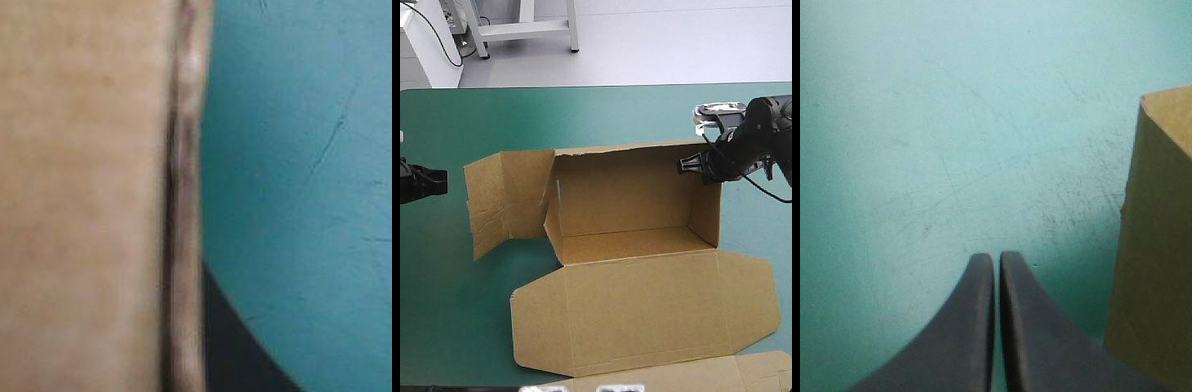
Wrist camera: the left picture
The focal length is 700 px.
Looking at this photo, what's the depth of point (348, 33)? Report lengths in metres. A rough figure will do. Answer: 0.26 meters.
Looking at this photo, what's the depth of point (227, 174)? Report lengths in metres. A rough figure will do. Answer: 0.27 meters.
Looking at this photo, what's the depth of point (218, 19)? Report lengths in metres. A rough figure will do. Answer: 0.26 meters.
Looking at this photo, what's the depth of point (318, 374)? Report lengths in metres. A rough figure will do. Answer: 0.28 meters.
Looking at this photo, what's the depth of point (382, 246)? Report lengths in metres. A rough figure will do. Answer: 0.27 meters.
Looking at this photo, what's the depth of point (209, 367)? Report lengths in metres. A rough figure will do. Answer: 0.09 meters.
